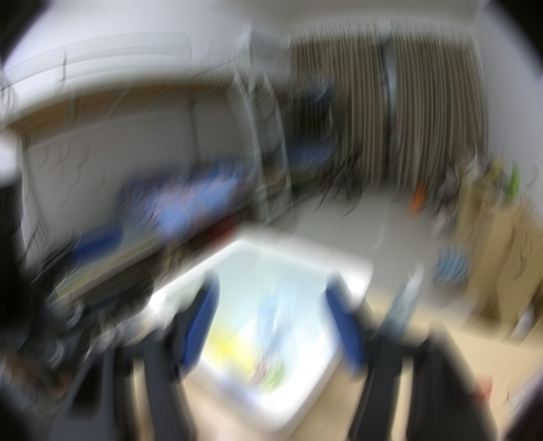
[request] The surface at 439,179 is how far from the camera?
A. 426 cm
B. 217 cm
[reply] B. 217 cm
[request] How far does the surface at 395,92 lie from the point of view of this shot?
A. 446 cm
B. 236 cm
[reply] B. 236 cm
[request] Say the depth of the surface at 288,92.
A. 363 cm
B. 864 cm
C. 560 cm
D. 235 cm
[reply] D. 235 cm
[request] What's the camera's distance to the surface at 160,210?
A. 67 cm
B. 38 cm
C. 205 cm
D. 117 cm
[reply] D. 117 cm
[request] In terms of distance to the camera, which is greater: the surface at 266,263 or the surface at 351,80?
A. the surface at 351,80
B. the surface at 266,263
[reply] A. the surface at 351,80
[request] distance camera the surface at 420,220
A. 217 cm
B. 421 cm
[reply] A. 217 cm
